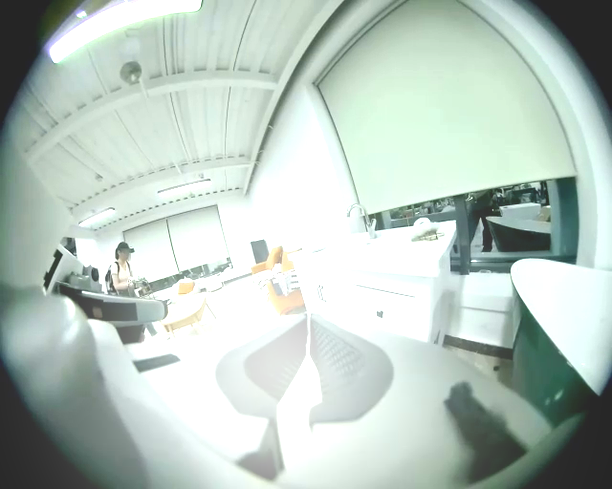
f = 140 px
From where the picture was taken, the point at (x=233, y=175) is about 11.5 feet away.
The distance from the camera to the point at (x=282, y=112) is 5.2 feet.
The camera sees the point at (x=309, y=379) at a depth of 2.6 feet.
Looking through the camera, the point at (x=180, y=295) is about 10.0 feet away.
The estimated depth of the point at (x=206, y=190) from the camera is 12.4 feet.
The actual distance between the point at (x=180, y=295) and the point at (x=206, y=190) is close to 10.4 feet.
